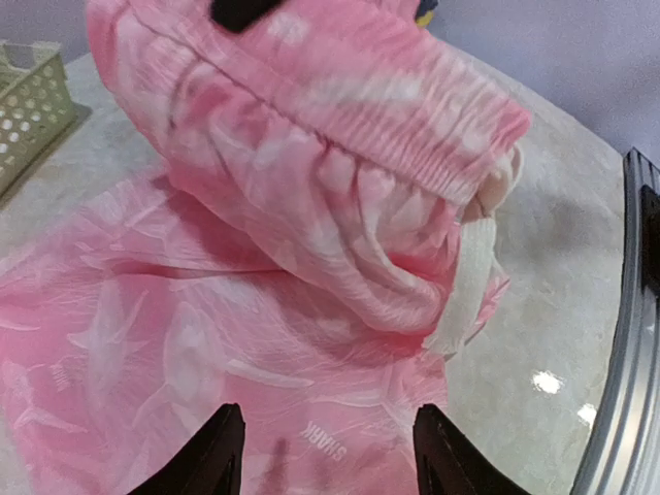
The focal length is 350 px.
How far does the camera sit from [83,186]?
0.25 meters

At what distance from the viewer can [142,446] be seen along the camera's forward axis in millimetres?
156

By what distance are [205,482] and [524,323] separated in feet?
0.79

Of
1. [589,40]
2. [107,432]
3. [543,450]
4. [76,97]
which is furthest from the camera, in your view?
[589,40]

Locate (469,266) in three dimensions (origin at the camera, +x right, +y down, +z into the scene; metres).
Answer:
(0.053, 0.009, 0.125)

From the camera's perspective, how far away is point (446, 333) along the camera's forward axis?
0.14 metres

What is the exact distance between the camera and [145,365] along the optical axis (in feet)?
0.60

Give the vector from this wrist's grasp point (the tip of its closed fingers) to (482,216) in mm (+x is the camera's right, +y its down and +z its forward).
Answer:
(56, -62, 27)

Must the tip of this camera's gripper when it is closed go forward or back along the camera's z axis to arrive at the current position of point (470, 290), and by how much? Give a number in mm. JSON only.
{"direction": "forward", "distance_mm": 37}

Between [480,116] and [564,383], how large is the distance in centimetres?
21.9

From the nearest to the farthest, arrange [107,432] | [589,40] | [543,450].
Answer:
[107,432], [543,450], [589,40]

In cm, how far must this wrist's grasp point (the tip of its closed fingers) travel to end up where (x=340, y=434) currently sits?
10.1

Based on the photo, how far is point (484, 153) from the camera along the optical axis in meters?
0.10

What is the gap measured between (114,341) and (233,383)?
81 millimetres

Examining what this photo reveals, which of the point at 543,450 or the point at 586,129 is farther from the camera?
the point at 586,129

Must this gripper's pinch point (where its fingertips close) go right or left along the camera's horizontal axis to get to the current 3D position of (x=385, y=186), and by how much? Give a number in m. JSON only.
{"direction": "right", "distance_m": 0.018}

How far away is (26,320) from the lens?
0.18 m

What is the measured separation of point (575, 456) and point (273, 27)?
301mm

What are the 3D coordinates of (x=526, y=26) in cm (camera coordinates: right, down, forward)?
(30.8, -33.5, 41.4)

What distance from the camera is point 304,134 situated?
0.11m

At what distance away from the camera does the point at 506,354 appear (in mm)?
214

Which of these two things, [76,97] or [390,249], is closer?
[390,249]

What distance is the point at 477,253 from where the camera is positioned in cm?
12.4

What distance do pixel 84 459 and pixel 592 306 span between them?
1.287ft

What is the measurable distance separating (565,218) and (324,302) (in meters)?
0.26

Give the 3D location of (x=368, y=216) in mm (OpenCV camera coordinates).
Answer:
(13, -8, 114)

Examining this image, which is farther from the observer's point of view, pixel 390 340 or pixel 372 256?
pixel 390 340
